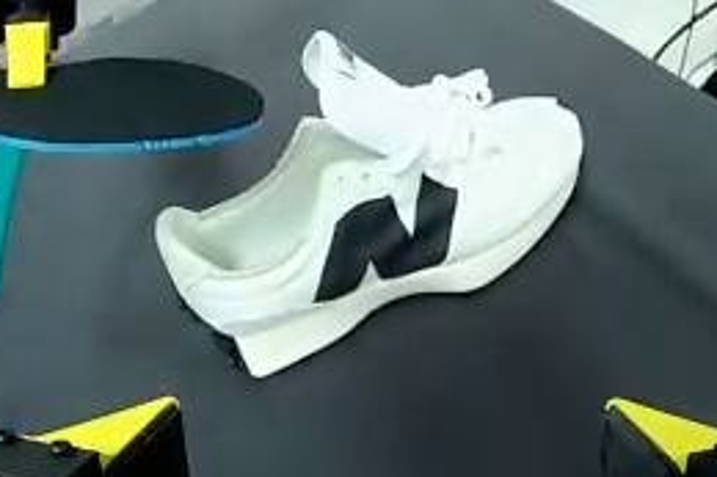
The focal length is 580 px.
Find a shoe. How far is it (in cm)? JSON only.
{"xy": [428, 188], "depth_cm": 35.2}
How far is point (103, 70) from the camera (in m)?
0.29
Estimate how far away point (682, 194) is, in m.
0.38
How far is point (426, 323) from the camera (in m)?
0.37
